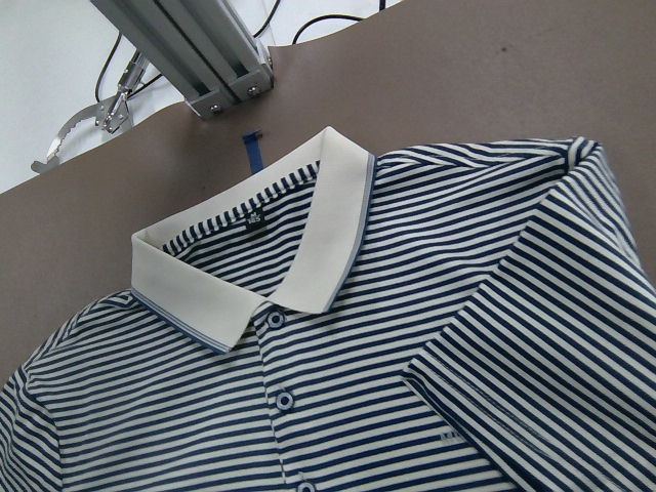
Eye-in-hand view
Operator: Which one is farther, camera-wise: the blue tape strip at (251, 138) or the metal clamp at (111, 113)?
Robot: the metal clamp
